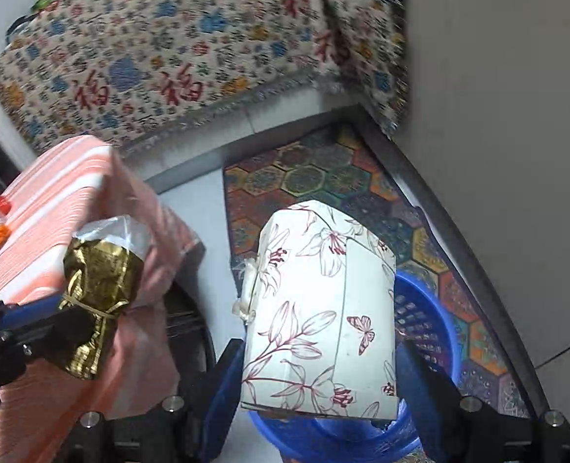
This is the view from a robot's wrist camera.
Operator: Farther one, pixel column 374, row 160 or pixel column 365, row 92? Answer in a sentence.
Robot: Comparing pixel column 374, row 160 with pixel column 365, row 92, the object at greater depth is pixel column 374, row 160.
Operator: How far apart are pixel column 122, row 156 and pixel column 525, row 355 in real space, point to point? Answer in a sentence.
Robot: The estimated distance from pixel column 525, row 355 to pixel column 122, row 156 is 1.130 m.
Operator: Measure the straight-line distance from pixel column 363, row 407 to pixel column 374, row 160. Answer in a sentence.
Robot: Between pixel column 363, row 407 and pixel column 374, row 160, the distance is 0.824 m.
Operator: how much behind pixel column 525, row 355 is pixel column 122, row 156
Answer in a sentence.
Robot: Relative to the camera, pixel column 122, row 156 is deeper than pixel column 525, row 355 by 0.478 m.
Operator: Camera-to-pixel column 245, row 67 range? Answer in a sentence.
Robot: The distance between the camera and pixel column 245, row 67 comes out to 0.724 m.
